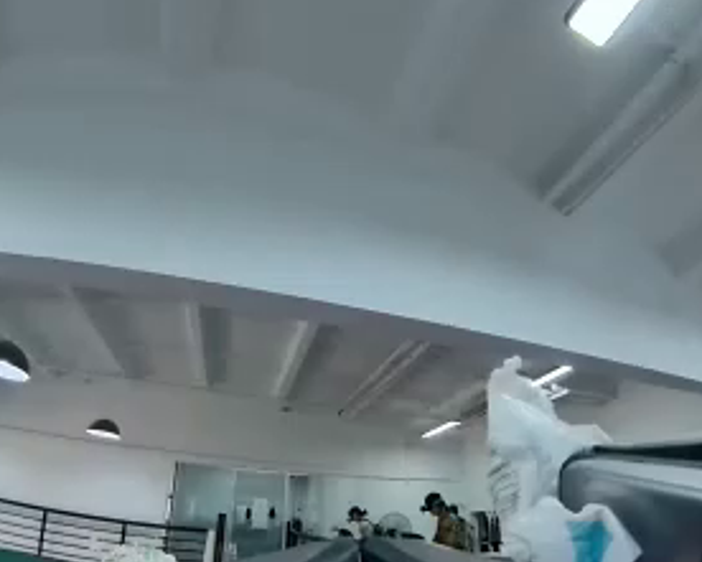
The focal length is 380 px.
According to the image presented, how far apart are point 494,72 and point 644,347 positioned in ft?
7.175

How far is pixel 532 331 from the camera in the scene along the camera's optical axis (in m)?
2.053

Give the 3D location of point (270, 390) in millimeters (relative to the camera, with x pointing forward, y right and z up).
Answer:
(6456, -1423, -1905)

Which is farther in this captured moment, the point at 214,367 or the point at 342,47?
the point at 214,367

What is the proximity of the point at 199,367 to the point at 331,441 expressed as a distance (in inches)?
104.44

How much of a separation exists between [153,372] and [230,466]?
2.072 meters

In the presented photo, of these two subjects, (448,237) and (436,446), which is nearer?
(448,237)

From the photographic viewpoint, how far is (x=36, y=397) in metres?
5.194

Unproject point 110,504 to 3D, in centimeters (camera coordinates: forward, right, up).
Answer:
(481.8, -389.4, -343.3)

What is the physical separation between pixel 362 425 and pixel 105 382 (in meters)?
4.625

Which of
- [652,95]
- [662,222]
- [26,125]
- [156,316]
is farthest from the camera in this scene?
[156,316]

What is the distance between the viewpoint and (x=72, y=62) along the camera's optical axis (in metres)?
2.181

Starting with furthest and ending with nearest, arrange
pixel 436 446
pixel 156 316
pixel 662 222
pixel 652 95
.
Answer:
pixel 436 446
pixel 156 316
pixel 662 222
pixel 652 95

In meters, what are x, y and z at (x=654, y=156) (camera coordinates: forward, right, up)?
(2.651, 2.428, 1.103)

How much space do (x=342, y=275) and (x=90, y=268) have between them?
1139mm

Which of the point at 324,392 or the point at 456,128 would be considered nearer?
the point at 456,128

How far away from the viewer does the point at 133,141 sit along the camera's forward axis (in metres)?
1.953

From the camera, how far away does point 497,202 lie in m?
2.596

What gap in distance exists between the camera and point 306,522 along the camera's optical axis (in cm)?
562.8

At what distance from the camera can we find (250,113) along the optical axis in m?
2.324

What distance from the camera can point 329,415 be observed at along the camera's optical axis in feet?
21.655

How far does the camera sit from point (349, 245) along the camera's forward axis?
196.6 cm

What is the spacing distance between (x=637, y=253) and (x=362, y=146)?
2.582 metres
